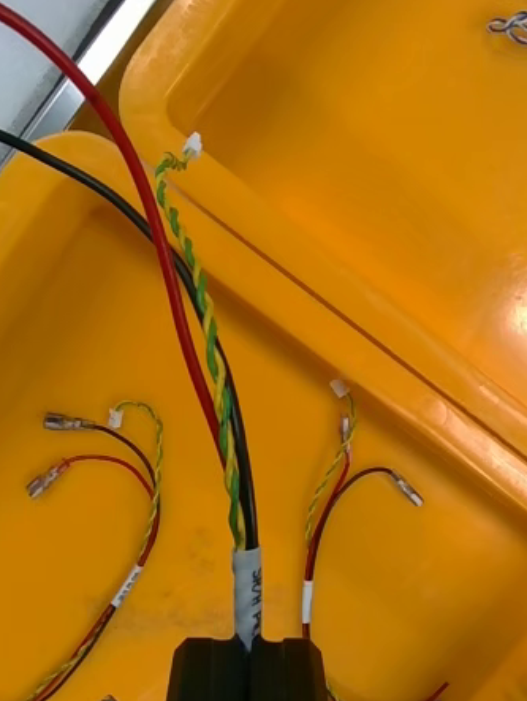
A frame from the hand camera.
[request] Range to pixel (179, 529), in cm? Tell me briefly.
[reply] 29.5 centimeters or so.
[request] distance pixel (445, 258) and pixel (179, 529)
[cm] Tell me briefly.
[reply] Close to 17.7 centimeters.
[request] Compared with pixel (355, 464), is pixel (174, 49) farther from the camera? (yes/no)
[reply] No
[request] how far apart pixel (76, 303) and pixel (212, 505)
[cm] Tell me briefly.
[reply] Estimated: 11.3 centimeters.
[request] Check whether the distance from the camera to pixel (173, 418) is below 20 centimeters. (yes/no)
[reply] No
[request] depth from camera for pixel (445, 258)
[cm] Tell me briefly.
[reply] Close to 28.8 centimeters.
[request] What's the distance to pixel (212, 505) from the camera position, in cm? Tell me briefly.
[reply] 29.5 centimeters, roughly.
